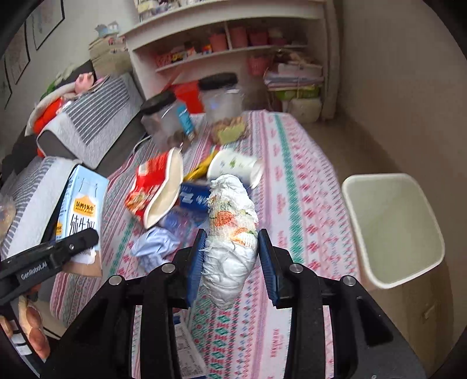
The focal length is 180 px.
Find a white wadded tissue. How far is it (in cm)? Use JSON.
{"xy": [231, 254], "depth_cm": 9.8}
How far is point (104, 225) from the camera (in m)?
0.33
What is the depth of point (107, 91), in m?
0.68
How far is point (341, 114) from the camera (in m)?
0.85
